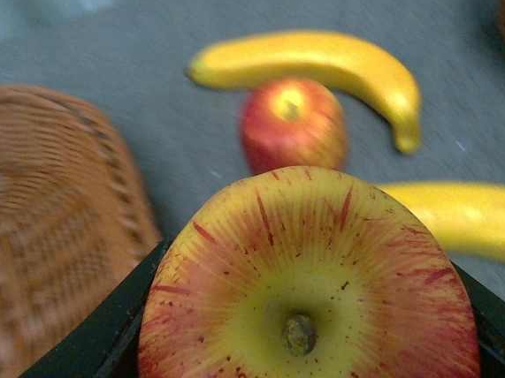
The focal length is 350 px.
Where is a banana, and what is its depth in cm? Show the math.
Position in the image: (347, 64)
Opposite edges: (223, 42), (419, 108)
Span in pixels = √((419 - 223)² + (108 - 42)²) = 207 px
Physical span ≈ 16.0 cm
Depth = focal length · physical span / span in pixels = 350 · 16.0 / 207 = 27.1 cm
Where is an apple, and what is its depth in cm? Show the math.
Position in the image: (302, 274)
Opposite edges: (156, 272), (455, 272)
Span in pixels = 455 - 156 = 299 px
Physical span ≈ 5.8 cm
Depth = focal length · physical span / span in pixels = 350 · 5.8 / 299 = 6.8 cm
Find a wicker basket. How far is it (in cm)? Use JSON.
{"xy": [62, 223], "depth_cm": 22.8}
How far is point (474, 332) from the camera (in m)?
0.063
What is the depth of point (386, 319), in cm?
6.2
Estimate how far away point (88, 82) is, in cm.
33.2
